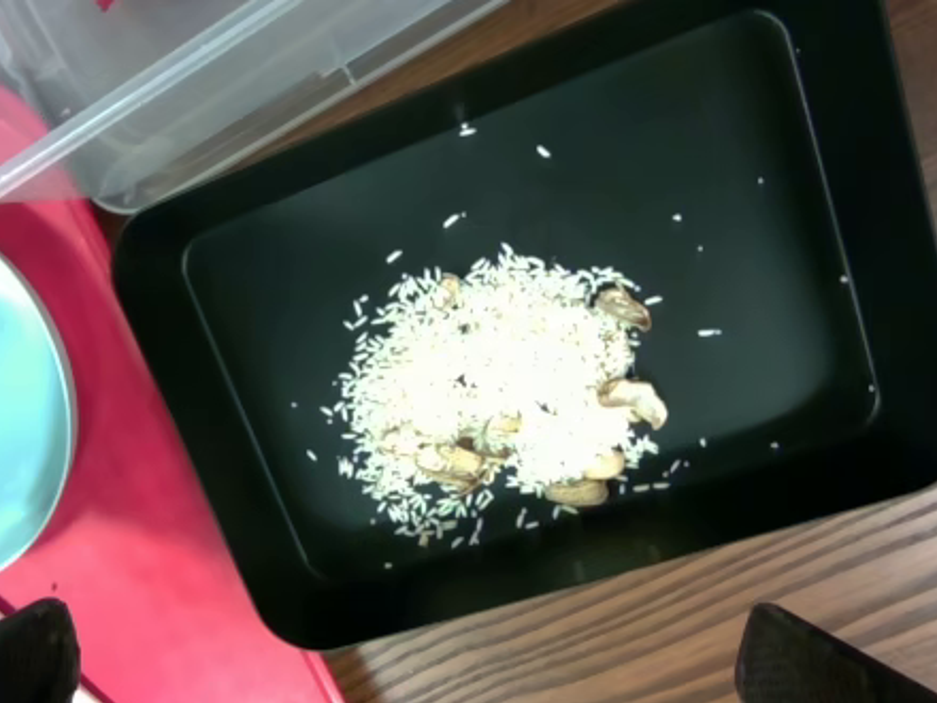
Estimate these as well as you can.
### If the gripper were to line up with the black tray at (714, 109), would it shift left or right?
right

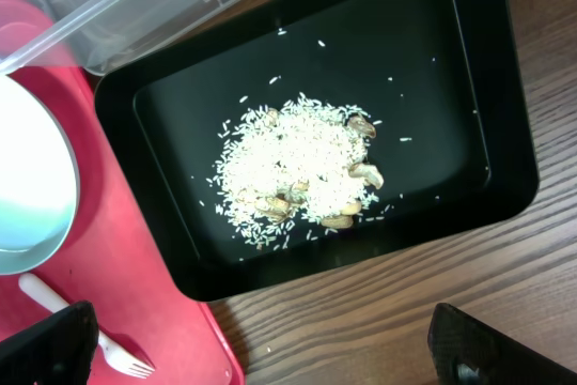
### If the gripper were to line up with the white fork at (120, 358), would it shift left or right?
left

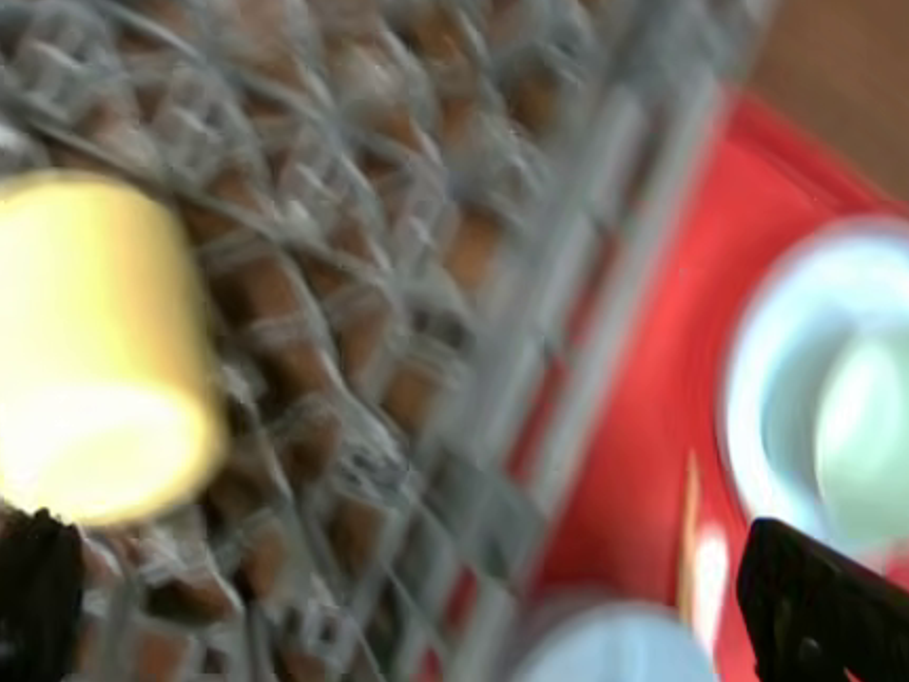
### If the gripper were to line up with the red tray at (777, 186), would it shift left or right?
right

